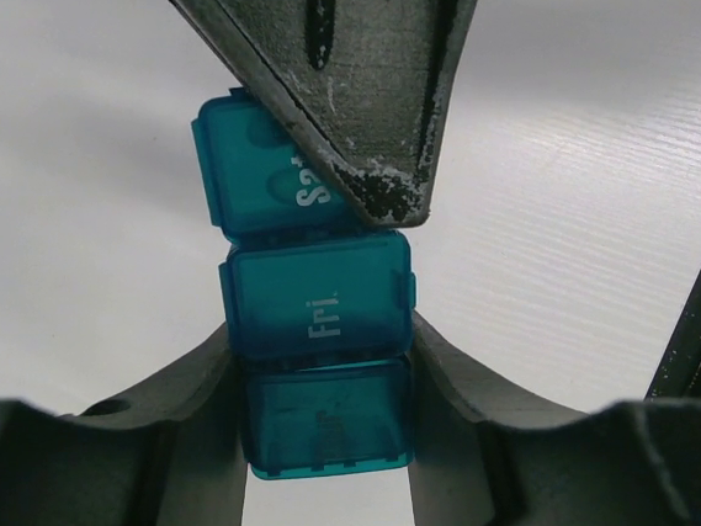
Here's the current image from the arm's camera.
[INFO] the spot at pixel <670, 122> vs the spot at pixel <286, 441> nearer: the spot at pixel <286, 441>
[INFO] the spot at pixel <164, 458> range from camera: 6.3 cm
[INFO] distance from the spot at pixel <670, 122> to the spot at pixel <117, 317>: 38.7 cm
